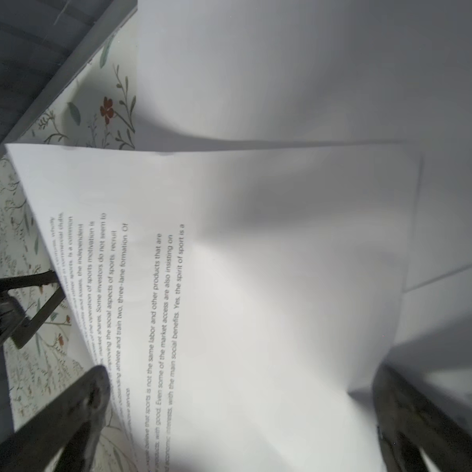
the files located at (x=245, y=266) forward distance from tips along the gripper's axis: 4 cm.
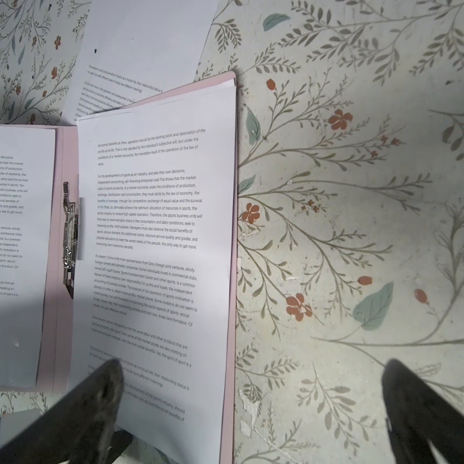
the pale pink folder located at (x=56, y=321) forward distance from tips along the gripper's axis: 17 cm.
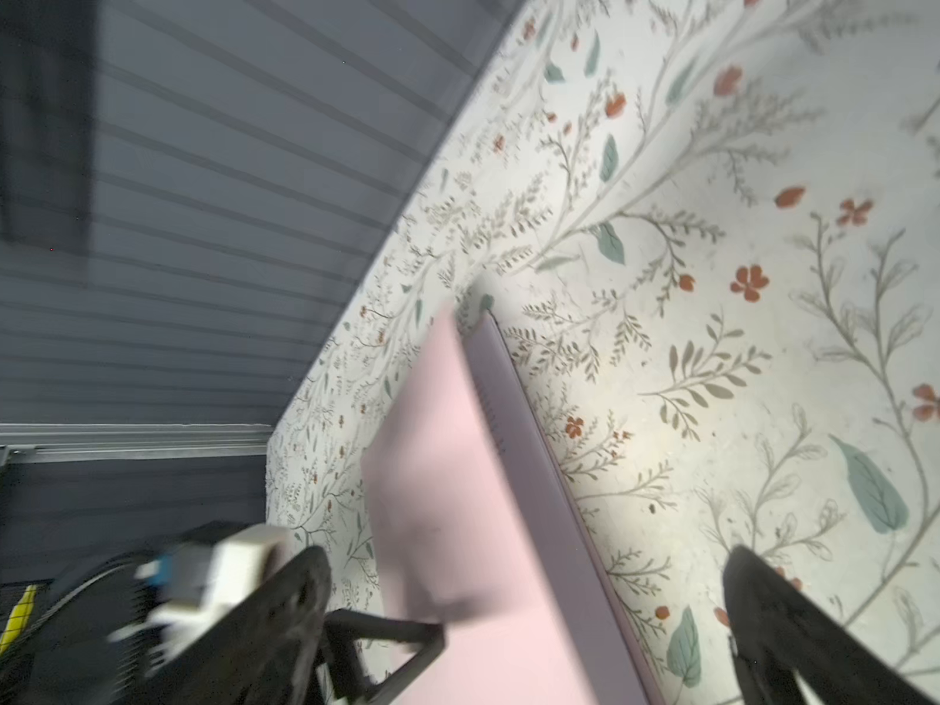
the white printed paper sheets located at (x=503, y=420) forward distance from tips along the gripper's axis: 19 cm.
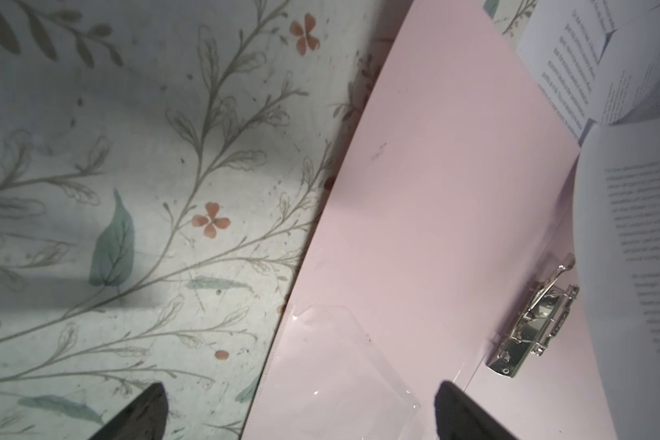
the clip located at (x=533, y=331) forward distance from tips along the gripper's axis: 15 cm.
